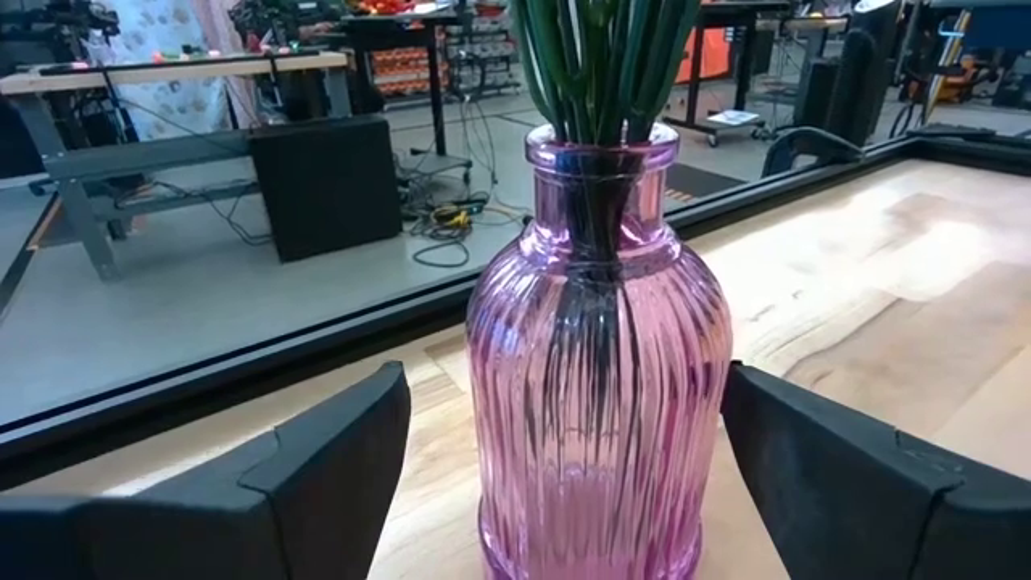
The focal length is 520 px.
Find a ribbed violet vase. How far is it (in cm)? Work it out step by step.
Location: (600, 355)
Edge pixels: (469, 352), (730, 352)
Size in pixels = 730 - 469 = 261 px
Actual size: about 5.9 cm
Depth = focal length * actual size / size in pixels = 520 * 5.9 / 261 = 11.8 cm
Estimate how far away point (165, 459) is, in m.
0.203
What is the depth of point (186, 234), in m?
2.705
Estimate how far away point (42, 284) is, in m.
2.266
